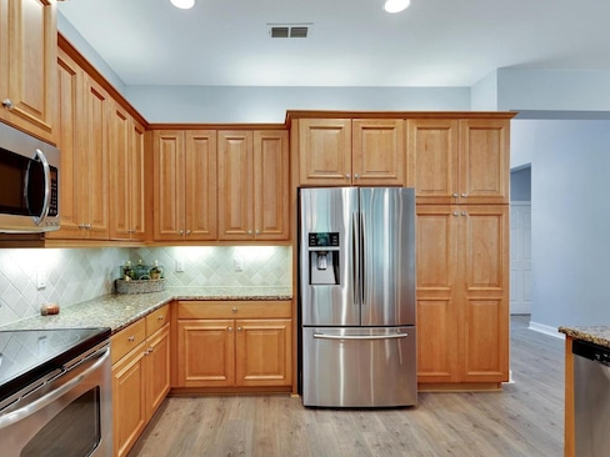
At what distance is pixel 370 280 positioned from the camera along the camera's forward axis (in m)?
2.96

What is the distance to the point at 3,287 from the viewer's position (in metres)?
1.78

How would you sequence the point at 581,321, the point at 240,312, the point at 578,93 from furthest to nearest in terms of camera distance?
the point at 581,321, the point at 578,93, the point at 240,312

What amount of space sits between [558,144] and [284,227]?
4.60 metres

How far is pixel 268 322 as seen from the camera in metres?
3.10

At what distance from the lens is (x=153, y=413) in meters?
2.53

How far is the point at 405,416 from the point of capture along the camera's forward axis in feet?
9.37

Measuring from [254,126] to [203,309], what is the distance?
1728mm

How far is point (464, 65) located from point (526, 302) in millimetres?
5227

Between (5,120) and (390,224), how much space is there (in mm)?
2519

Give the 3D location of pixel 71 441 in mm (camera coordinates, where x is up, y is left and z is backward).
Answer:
(-870, 953, -1372)

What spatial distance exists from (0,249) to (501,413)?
3.61 meters

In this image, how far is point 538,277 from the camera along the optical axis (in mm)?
5857

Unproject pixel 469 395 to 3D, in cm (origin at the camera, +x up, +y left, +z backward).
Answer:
(-148, -143, -327)

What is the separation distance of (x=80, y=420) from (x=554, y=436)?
3.00 m

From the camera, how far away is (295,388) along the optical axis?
10.2 ft

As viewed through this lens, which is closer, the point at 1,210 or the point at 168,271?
the point at 1,210

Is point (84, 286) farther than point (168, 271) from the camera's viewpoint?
No

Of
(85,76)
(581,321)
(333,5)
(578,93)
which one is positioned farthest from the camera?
(581,321)

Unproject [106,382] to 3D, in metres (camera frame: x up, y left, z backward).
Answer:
(-0.75, 0.97, -1.66)

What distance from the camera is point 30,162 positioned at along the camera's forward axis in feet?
4.81

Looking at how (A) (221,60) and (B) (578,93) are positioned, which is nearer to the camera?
(A) (221,60)

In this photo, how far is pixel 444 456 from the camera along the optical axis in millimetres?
2335
